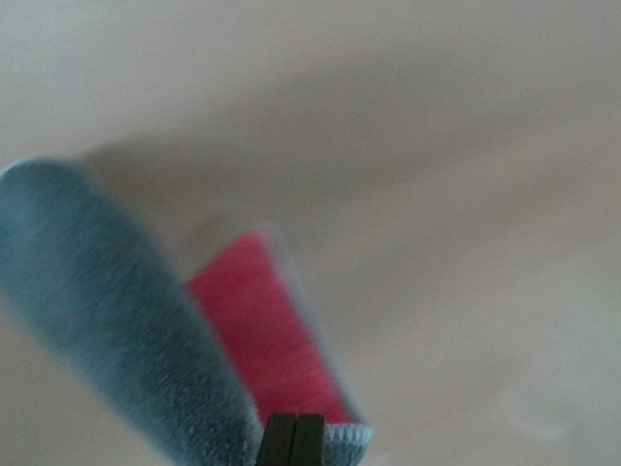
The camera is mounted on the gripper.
For this image, is the surface at (168, 44) less than 360 mm away from the camera? Reply YES or NO.
=> NO.
For this image, is the cloth seen at (133, 309) less than 450 mm away from the camera? Reply YES or NO.
=> YES.
For this image, is the surface at (367, 183) less than 300 mm away from the camera? Reply YES or NO.
=> NO.
For this image, is the surface at (297, 347) less than 270 mm away from the camera? Reply YES or NO.
=> YES.
For this image, is the surface at (91, 332) less than 100 mm away from the camera? Reply YES or NO.
=> NO.
For this image, is the surface at (149, 33) less than 1100 mm away from the camera? Reply YES or NO.
=> YES.
